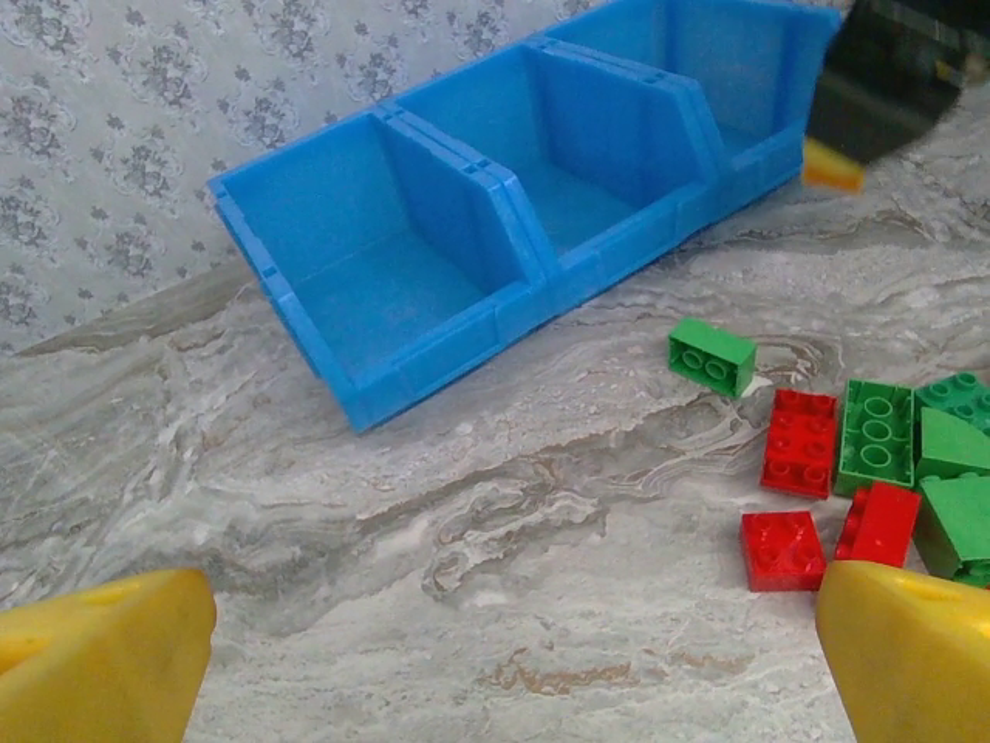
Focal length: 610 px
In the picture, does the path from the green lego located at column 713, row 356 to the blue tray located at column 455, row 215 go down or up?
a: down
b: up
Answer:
b
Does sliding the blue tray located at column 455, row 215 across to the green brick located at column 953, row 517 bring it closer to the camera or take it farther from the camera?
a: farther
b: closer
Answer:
b
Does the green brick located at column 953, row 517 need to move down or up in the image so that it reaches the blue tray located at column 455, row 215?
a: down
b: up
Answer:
b
